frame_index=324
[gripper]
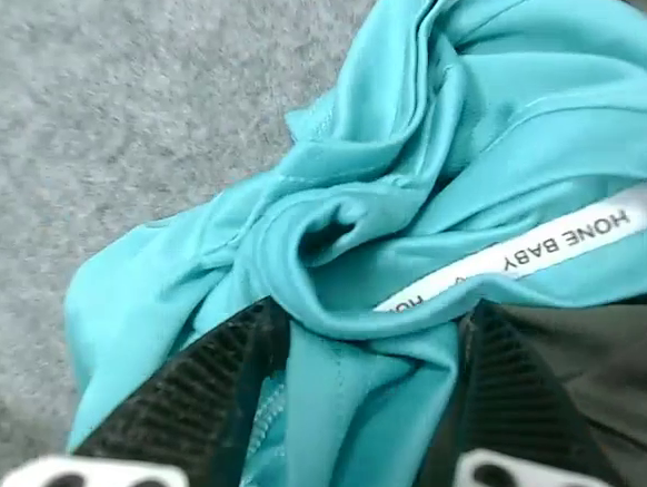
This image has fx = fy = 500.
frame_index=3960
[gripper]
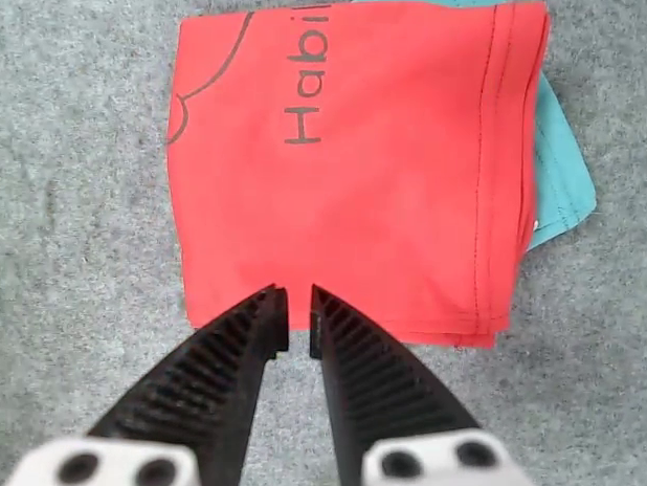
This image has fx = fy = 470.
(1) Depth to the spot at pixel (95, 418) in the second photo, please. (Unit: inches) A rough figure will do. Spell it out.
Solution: eleven inches
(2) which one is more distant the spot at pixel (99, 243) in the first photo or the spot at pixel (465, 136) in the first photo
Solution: the spot at pixel (99, 243) in the first photo
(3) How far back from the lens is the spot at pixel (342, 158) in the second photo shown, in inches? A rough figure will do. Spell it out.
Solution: eight inches
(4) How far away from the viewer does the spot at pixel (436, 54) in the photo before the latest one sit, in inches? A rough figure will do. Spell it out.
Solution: six inches
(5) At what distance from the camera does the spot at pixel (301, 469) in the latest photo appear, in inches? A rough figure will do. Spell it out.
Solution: eleven inches
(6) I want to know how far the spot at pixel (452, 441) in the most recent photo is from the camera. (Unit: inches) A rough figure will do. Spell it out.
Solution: three inches
